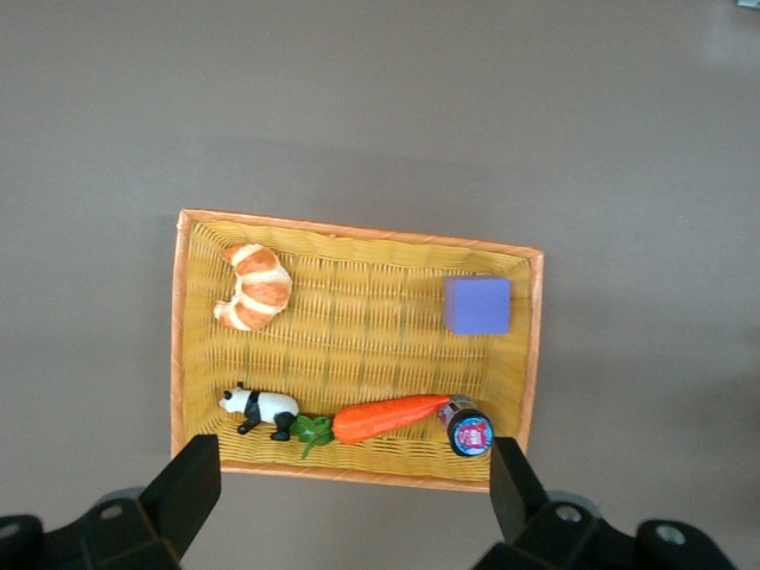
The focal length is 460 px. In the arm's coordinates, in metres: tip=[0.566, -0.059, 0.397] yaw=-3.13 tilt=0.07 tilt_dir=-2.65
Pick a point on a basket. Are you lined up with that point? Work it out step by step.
Basket: pixel (360, 335)
Where the gripper would land: (356, 323)
Gap right in the image ≈ 0.005 m
Gap up in the image ≈ -0.014 m
Image right, in the arm's axes = (cos(yaw), sin(yaw)) = (cos(-3.13), sin(-3.13)) = (-1.000, -0.012)
Image up, in the arm's axes = (-sin(yaw), cos(yaw)) = (0.012, -1.000)
Move = gap right × image right + gap up × image up = 0.005 × (-1.000, -0.012) + (-0.014) × (0.012, -1.000) = (-0.005, 0.014) m
New position = tip + move = (0.566, -0.059) + (-0.005, 0.014) = (0.561, -0.045) m
Distance to move = √((-0.005)² + 0.014²) = 0.015 m
Lined up (within 0.02 m)? 0.015 < 0.02, so yes
